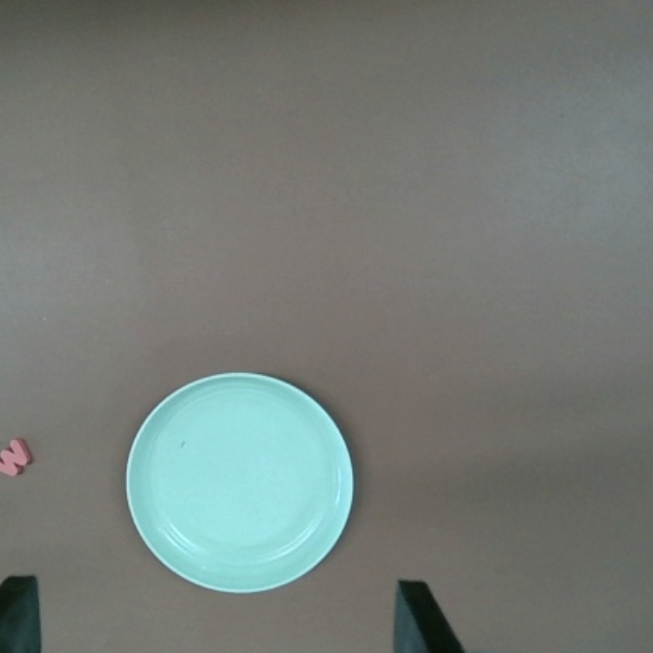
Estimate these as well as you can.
What's the along-axis gap between the gripper tips and the blue plate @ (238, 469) (cm)? Number only. Answer: 37.9
